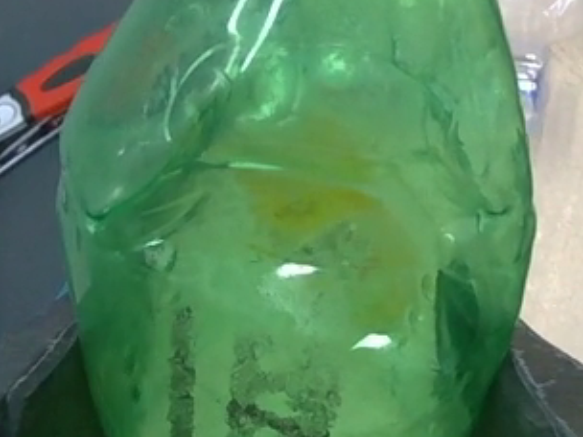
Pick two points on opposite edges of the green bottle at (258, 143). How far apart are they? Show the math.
Physical span: about 5.7 cm
Endpoints: (62, 143), (524, 143)
Apparent span = 524 - 62 = 462 px
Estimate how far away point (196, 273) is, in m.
0.092
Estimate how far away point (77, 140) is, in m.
0.100
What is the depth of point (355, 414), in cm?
9.5
